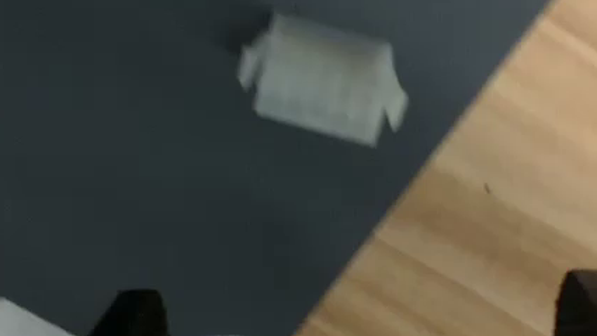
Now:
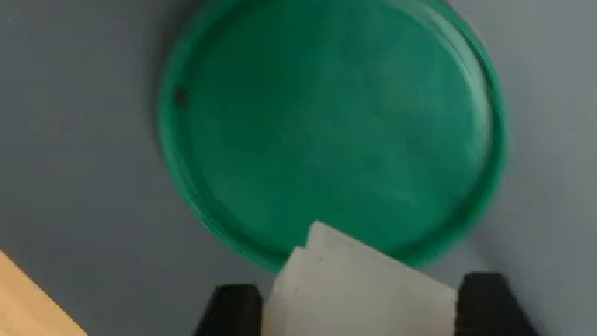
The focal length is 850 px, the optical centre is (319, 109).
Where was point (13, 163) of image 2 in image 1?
out of view
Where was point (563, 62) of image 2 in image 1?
out of view
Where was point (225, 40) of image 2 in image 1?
out of view
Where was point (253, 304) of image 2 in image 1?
on the gripper
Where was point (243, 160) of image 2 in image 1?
out of view
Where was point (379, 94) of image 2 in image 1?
out of view
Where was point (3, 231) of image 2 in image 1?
out of view
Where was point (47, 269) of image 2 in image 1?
out of view
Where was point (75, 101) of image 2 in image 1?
out of view
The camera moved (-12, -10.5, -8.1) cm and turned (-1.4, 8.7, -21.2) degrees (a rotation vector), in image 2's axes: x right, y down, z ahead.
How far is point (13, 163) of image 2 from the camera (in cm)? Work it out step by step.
Match in image 1: out of view, so can't triangulate
Depth by eye ≈ 23.4 cm
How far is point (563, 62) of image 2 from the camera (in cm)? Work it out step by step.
Match in image 1: out of view, so can't triangulate
Depth by eye ≈ 21.4 cm
